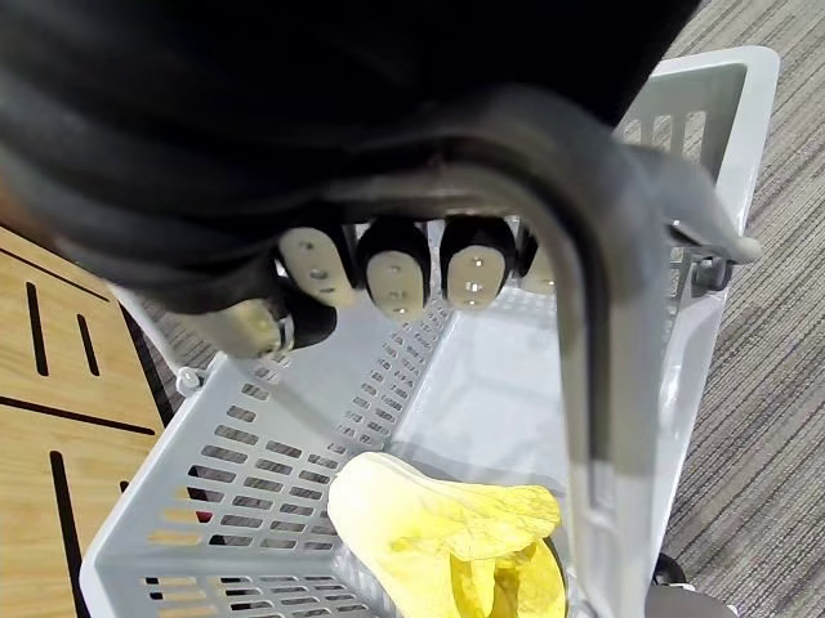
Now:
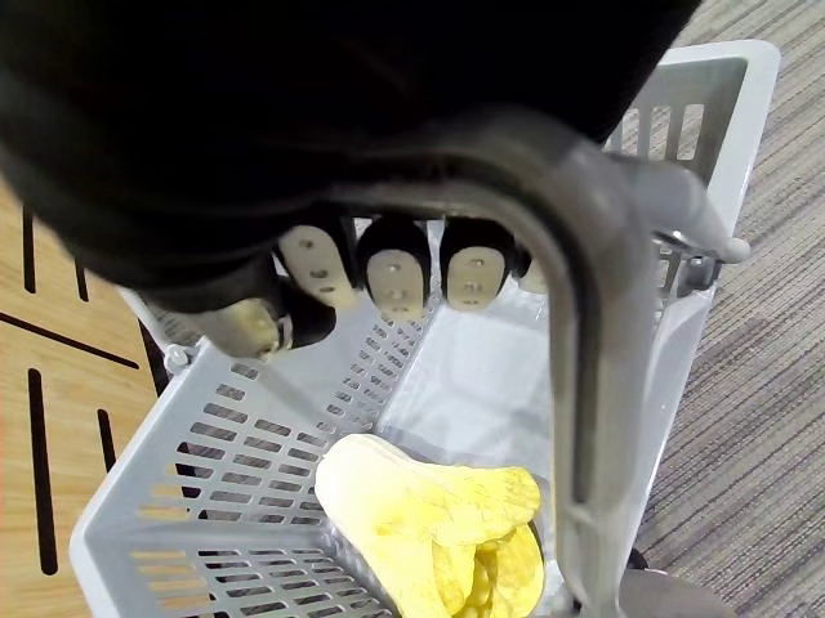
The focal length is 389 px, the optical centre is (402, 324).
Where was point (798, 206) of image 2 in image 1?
[774, 192]
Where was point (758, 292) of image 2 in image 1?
[749, 282]
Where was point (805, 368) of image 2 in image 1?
[807, 351]
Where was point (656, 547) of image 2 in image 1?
[688, 551]
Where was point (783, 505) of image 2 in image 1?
[807, 491]
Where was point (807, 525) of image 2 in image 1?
out of view
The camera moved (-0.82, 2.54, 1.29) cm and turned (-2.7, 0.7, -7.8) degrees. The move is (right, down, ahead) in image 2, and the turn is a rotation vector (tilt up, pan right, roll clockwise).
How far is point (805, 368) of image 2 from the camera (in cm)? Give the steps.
In image 1: (807, 351)
Lens distortion: small
Corrected for the turn = (807, 351) rotated by (2.7, -0.7, 7.8) degrees = (789, 386)
Parallax in y = 386 - 368 = 18 px
Pixels from centre = 386 - 324 = 62 px
Depth = (focal length · move down - pixels from centre · move ahead) / parallax = (389 · 2.54 - 62 · 1.29) / 18 = (988.06 - 79.98) / 18 = 908.08 / 18 = 50.4 cm
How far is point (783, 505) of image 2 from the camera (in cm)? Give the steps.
In image 1: (807, 491)
Lens distortion: too large to triangulate
Depth by eye ≈ 46.7 cm
